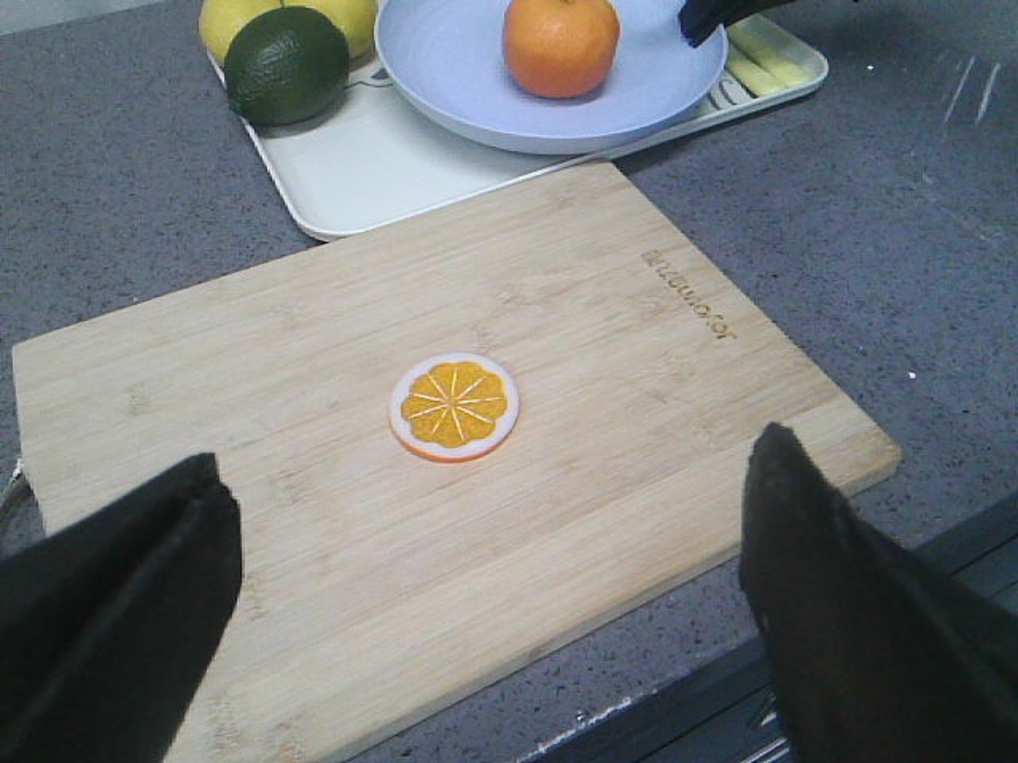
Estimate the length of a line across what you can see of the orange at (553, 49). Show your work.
Physical size ≈ 7.1 cm
Edges: (505, 49), (614, 49)
Apparent size = 614 - 505 = 109 px
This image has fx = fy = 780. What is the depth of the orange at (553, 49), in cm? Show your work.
Depth = focal length × physical size / apparent size = 780 × 7.1 / 109 = 50.8 cm
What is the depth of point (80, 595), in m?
0.072
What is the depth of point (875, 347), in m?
0.380
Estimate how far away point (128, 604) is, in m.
0.077
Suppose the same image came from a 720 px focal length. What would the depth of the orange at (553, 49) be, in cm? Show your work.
Depth = focal length × physical size / apparent size = 720 × 7.1 / 109 = 46.9 cm
